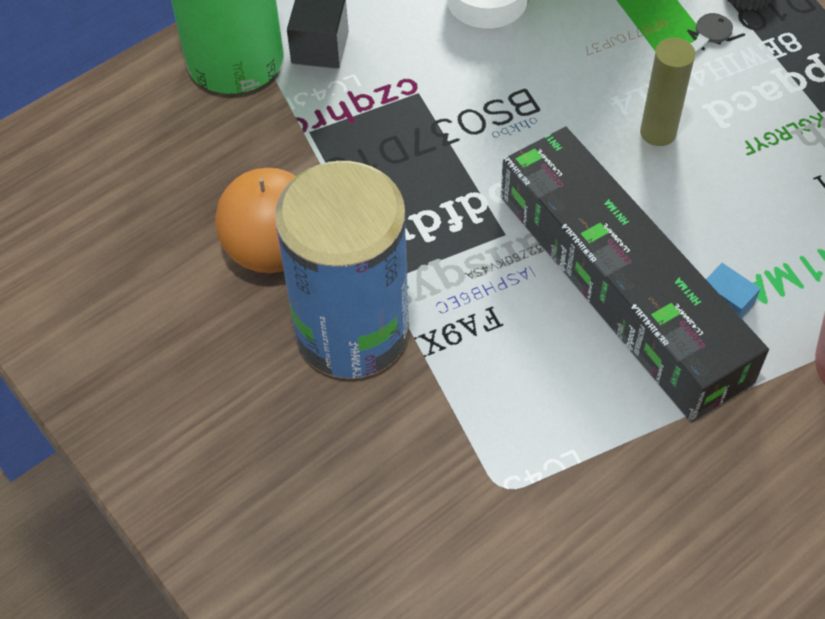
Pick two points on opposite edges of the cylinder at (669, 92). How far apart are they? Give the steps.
Real size ≈ 2.3 cm
Edges: (648, 87), (685, 96)
Apparent size = √((685 − 648)² + (96 − 87)²) = 38 px
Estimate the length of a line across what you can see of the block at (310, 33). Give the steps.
Real size ≈ 4.1 cm
Edges: (287, 33), (347, 33)
Apparent size = 347 − 287 = 60 px
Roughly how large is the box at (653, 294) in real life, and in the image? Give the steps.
Real size ≈ 19.1 cm
Edges: (527, 146), (737, 394)
Apparent size = √((737 − 527)² + (394 − 146)²) = 325 px
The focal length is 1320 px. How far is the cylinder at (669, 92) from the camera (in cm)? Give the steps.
Distance = focal length × real size / apparent size = 1320 × 2.3 / 38 = 79.9 cm
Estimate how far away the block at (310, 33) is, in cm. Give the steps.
Distance = focal length × real size / apparent size = 1320 × 4.1 / 60 = 90.2 cm
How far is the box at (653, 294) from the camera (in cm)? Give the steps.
Distance = focal length × real size / apparent size = 1320 × 19.1 / 325 = 77.6 cm
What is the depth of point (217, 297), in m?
0.785
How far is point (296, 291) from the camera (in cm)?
69.1
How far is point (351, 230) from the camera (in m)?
0.659
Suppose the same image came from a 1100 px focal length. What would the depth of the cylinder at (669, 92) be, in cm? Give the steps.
Distance = focal length × real size / apparent size = 1100 × 2.3 / 38 = 66.6 cm
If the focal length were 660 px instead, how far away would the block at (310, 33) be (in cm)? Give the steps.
Distance = focal length × real size / apparent size = 660 × 4.1 / 60 = 45.1 cm
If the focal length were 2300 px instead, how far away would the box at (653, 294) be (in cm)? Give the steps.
Distance = focal length × real size / apparent size = 2300 × 19.1 / 325 = 135.2 cm
